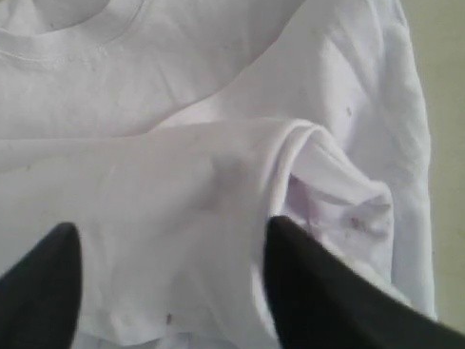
gap fingertips the cloth @ [268, 20]: 16 centimeters
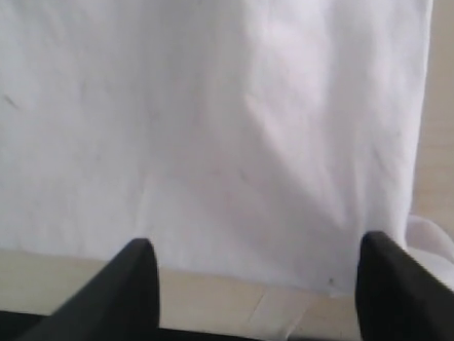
gap fingertips the cloth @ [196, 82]: 9 centimeters
